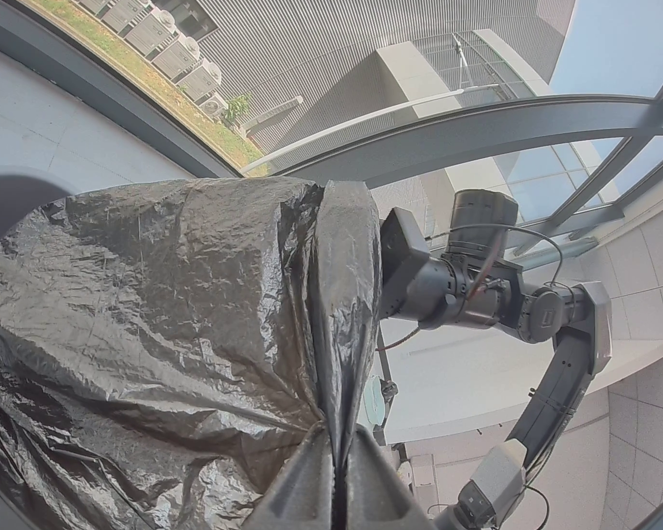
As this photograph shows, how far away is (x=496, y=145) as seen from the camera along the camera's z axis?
0.695 m

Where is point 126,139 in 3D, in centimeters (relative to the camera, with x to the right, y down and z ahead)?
(-48.3, -31.3, 46.5)

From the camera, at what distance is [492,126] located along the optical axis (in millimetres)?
709

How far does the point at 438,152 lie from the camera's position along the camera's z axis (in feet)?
2.453

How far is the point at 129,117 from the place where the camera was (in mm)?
443

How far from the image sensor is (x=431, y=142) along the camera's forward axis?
762mm

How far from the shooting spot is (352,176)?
817 millimetres

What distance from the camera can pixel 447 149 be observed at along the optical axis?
741 mm

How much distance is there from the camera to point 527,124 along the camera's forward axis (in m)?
0.671

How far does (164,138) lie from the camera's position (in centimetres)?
53.9
